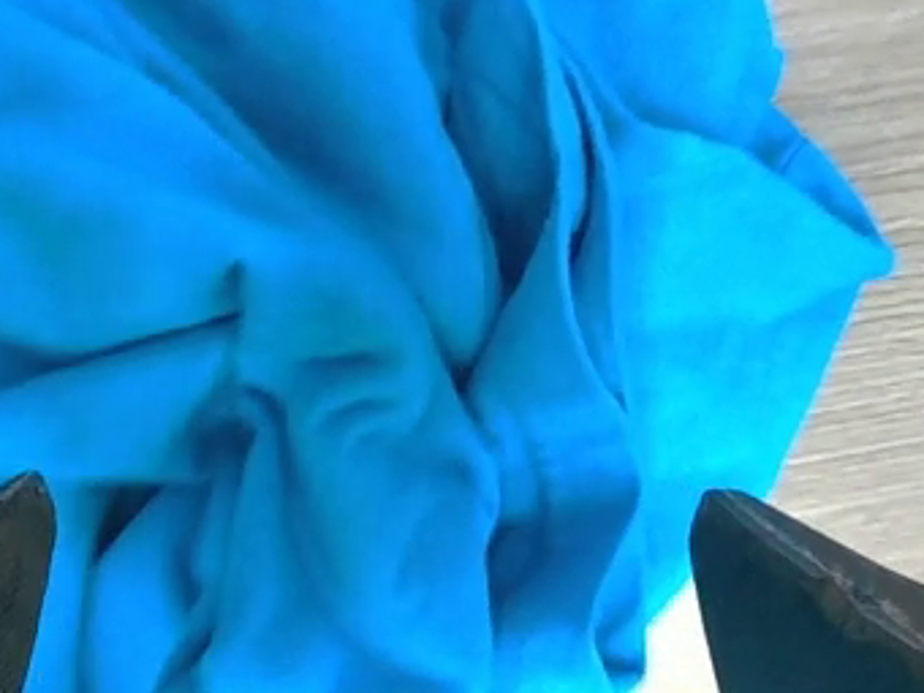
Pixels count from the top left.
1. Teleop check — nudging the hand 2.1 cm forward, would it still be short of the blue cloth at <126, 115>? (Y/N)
Y.
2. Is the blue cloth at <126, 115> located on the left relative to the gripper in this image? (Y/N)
Y.
